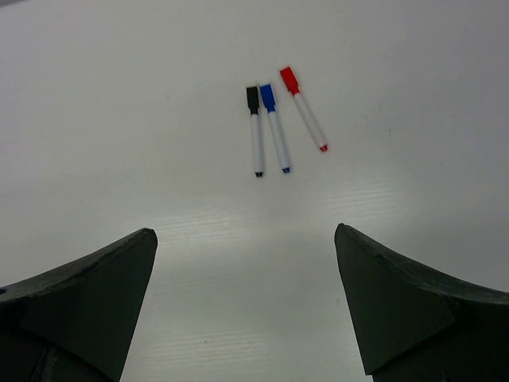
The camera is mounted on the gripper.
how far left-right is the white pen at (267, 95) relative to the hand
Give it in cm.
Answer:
Right by 1.9 centimeters
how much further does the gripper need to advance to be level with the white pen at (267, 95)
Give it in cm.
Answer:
23.5 centimeters
